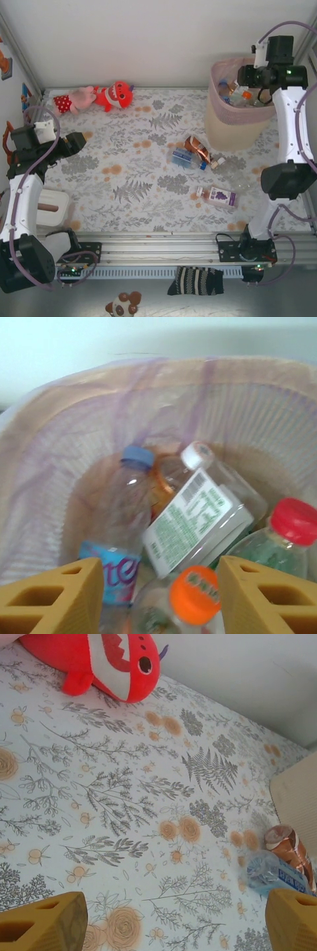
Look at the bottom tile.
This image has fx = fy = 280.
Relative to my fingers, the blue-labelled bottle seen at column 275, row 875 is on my right.
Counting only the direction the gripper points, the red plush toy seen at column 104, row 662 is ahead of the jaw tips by 33.0 centimeters.
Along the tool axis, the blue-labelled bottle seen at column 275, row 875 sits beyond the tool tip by 25.3 centimeters.
